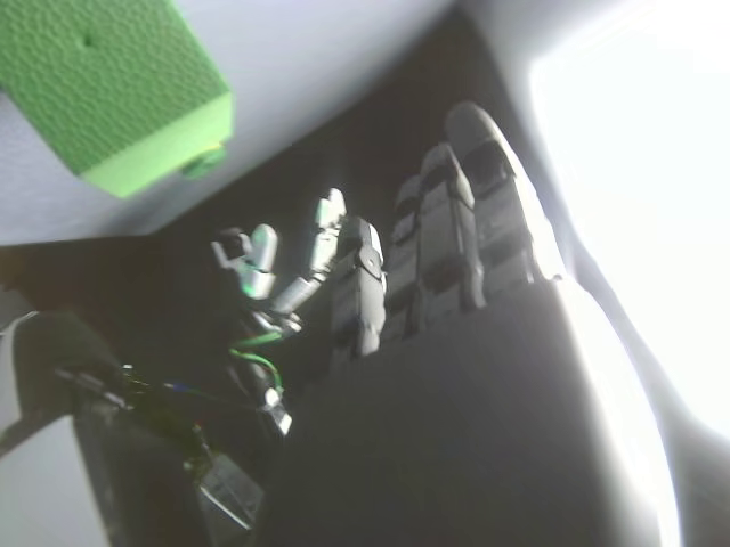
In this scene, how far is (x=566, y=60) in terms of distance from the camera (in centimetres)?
44.8

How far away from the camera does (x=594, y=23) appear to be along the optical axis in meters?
0.395

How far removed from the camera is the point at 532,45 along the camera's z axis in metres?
0.463

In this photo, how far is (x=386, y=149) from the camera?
2.632 ft

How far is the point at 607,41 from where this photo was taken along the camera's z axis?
0.403 meters

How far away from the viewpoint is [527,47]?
47.0 cm

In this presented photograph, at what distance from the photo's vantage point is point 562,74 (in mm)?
464
